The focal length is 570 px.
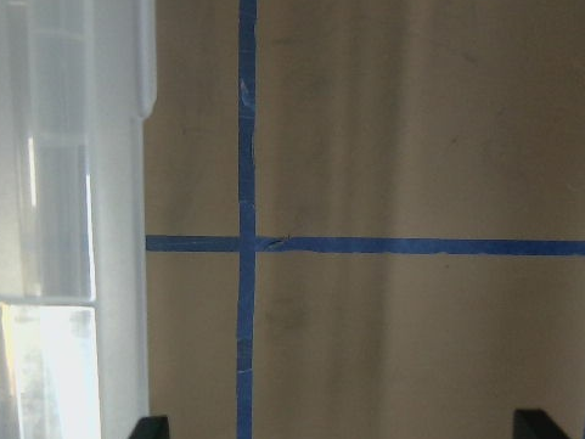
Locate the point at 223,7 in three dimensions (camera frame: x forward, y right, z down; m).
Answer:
(0.320, -0.039, -0.119)

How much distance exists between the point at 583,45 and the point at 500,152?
0.254 ft

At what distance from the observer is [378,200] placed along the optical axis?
34.6 centimetres

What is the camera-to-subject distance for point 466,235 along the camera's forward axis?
13.90 inches

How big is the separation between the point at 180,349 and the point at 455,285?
180 mm

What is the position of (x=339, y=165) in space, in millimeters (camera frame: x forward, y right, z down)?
(341, 29, -32)

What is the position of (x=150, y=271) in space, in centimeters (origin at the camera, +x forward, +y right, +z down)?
(34.9, -8.8, 3.2)

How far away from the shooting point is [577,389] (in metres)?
0.38

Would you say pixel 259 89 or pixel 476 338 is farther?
pixel 476 338

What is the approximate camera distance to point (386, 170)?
34.3cm

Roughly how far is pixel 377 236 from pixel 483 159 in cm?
7.9

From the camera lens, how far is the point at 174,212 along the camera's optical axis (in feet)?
1.12

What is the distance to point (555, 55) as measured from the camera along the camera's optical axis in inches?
13.10

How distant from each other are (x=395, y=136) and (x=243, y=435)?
21.8cm

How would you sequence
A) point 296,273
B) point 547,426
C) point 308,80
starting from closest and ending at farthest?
point 547,426 < point 308,80 < point 296,273

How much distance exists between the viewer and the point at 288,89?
331 mm

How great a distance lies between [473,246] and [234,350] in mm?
166

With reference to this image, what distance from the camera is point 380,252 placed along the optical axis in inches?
13.90

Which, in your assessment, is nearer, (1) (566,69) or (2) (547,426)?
(2) (547,426)

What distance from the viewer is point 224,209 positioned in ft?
1.13

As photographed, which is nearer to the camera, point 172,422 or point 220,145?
point 220,145

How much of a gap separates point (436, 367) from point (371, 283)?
0.07m

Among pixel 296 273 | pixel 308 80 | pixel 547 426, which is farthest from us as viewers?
pixel 296 273
